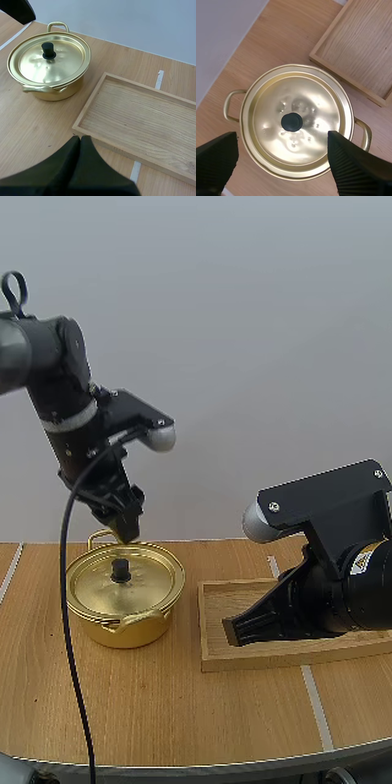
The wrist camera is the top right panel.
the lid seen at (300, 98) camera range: 23 cm
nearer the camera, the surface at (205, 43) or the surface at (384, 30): the surface at (384, 30)
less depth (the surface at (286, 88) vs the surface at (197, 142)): the surface at (286, 88)
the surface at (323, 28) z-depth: 31 cm
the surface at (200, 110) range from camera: 35 cm
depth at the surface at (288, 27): 32 cm
